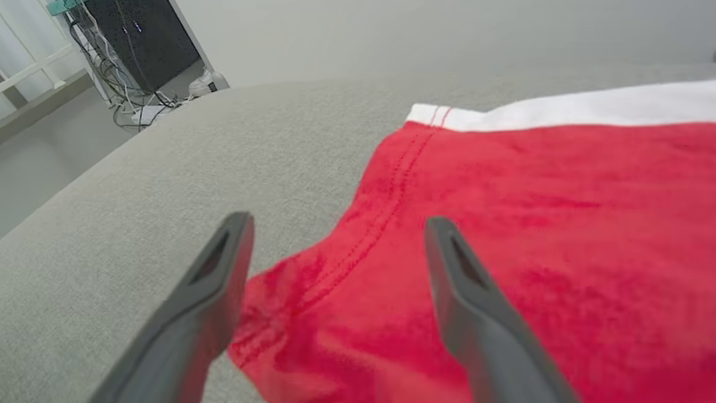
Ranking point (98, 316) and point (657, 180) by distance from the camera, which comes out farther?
My answer is point (98, 316).
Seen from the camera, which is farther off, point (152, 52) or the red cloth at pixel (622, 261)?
That would be point (152, 52).
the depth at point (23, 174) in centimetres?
Point (23, 174) sits about 200.1 cm away.
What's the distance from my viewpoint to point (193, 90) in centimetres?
Estimated at 172.7 cm.
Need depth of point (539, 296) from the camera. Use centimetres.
Looks like 11.4 cm.
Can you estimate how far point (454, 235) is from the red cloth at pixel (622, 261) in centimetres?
~4.7 cm
